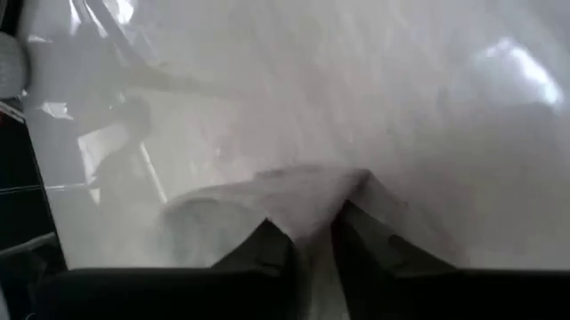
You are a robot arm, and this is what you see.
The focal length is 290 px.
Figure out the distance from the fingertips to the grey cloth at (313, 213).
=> 2.0 centimeters
